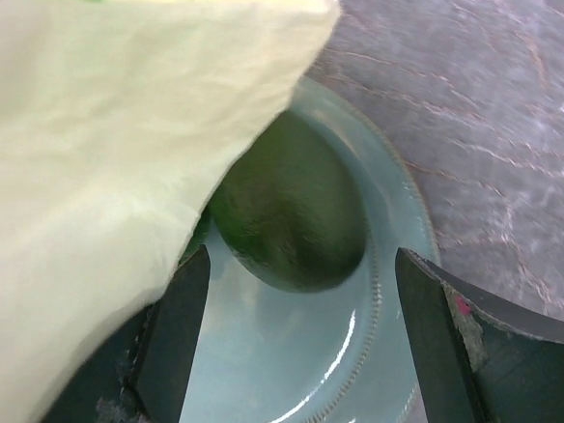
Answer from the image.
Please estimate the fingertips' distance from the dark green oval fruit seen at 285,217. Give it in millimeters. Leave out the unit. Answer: 20
